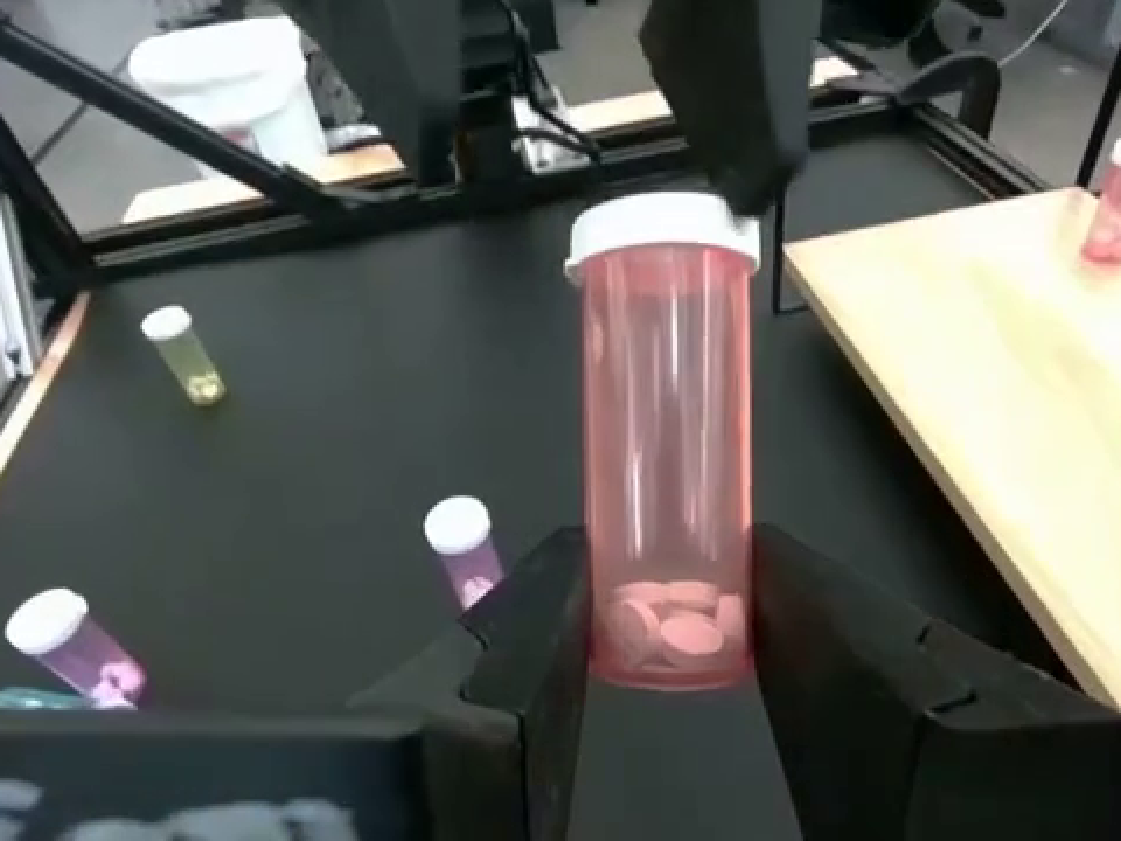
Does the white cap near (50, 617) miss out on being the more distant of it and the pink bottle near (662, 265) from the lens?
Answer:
no
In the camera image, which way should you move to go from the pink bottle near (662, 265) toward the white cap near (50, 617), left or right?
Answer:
left
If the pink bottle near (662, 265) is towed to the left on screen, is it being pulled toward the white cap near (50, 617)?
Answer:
yes
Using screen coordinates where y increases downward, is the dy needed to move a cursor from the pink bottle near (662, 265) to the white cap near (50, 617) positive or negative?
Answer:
positive
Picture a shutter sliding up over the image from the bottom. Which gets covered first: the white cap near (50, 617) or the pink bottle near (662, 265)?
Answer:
the white cap
